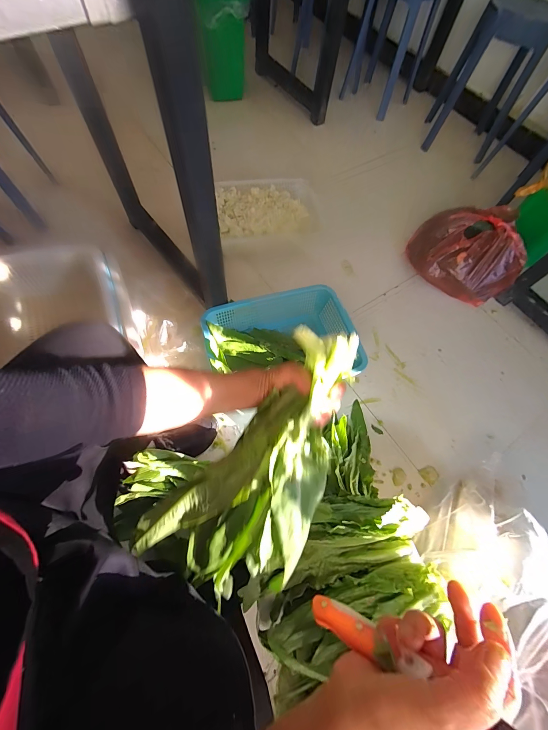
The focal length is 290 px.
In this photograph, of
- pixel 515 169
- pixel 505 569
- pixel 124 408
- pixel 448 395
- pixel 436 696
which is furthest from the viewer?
pixel 515 169

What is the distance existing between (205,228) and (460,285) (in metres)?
0.856

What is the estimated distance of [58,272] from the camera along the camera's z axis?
2.572 ft

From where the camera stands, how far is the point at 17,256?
0.743 meters

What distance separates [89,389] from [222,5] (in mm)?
1656

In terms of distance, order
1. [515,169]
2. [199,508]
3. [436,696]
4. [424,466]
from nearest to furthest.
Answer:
[436,696] → [199,508] → [424,466] → [515,169]

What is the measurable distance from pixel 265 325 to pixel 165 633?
72.7 cm

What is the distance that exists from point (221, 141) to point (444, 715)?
164.3 centimetres

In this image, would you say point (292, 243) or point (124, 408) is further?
point (292, 243)

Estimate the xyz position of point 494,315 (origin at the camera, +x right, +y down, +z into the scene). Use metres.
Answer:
(0.783, -0.175, 1.012)

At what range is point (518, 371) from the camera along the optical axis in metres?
0.944

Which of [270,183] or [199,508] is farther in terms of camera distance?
[270,183]

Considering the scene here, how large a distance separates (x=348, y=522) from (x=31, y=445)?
508mm

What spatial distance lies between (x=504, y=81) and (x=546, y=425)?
5.101ft

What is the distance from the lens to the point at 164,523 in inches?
15.40

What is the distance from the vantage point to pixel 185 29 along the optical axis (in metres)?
0.307

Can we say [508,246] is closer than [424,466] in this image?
No

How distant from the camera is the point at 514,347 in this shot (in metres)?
0.977

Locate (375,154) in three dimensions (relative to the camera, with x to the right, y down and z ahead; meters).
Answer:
(0.489, -1.018, 1.379)

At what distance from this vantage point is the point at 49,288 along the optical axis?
31.23 inches

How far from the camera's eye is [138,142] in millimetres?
1132

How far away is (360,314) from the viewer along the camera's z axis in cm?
97.9

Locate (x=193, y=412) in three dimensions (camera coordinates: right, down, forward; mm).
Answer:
(-103, 62, 368)
